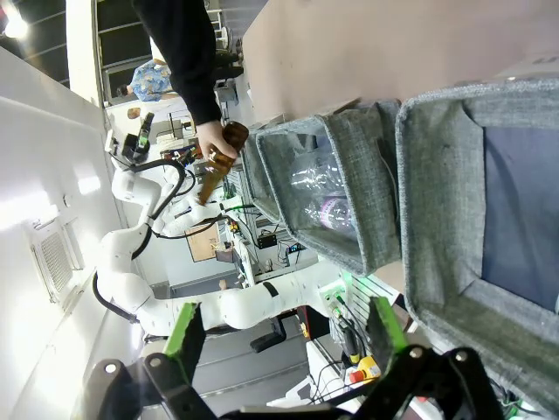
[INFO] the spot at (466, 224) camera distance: 29.4 cm
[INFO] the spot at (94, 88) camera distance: 469.8 cm
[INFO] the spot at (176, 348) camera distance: 10.4 cm
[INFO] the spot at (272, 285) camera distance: 95.2 cm
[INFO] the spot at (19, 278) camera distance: 181.4 cm
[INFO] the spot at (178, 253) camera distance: 534.8 cm
